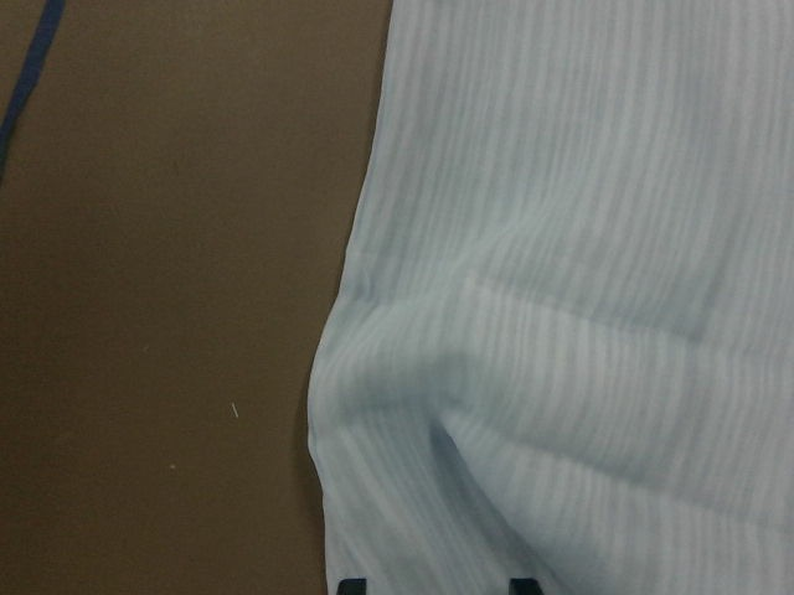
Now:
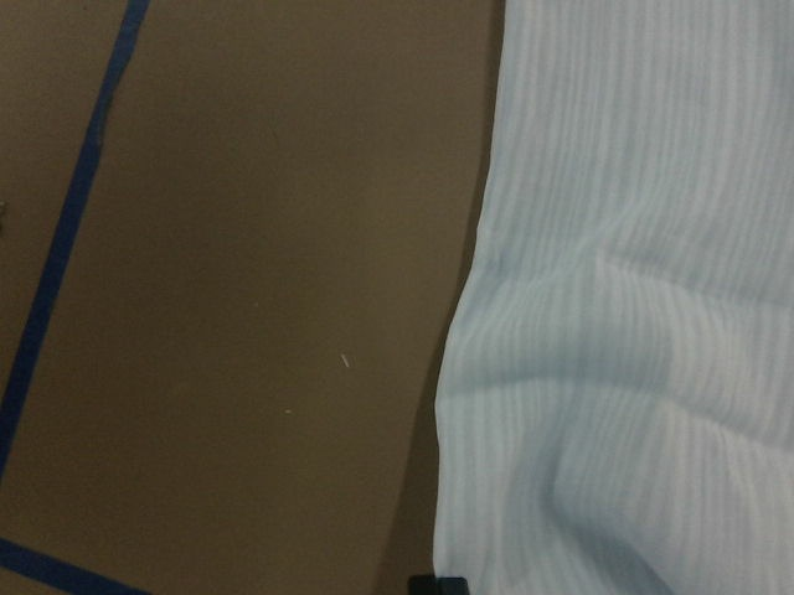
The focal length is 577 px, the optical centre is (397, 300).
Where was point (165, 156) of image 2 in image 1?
[58, 196]
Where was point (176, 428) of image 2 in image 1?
[53, 483]
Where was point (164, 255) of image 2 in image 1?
[50, 299]
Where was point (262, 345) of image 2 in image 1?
[142, 395]
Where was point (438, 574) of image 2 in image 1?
out of view
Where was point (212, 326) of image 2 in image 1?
[94, 375]
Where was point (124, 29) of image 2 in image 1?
[27, 65]
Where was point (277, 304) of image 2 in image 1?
[159, 352]
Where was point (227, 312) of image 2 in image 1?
[109, 360]
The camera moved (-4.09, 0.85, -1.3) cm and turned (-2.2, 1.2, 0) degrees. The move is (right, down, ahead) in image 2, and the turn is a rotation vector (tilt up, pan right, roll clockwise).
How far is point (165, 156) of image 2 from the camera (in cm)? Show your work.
Same point in image 1: (58, 196)
Lens distortion: small
With the camera's turn undone = (58, 196) rotated by (2.2, -1.2, 0) degrees = (39, 171)
Parallax in x = 39 - 165 = -126 px
Pixels from centre = 39 - 397 = -358 px
Depth = (focal length * move right - pixels from centre * move ahead) / parallax = (577 * (-4.09) - (-358) * (-1.3)) / (-126) = (-2359.93 - 465.4) / (-126) = -2825.33 / (-126) = 22.4 cm
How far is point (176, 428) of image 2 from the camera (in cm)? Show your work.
Same point in image 1: (53, 483)
Lens distortion: small
With the camera's turn undone = (53, 483) rotated by (2.2, -1.2, 0) degrees = (40, 461)
Parallax in x = 40 - 176 = -136 px
Pixels from centre = 40 - 397 = -357 px
Depth = (focal length * move right - pixels from centre * move ahead) / parallax = (577 * (-4.09) - (-357) * (-1.3)) / (-136) = (-2359.93 - 464.1) / (-136) = -2824.03 / (-136) = 20.8 cm
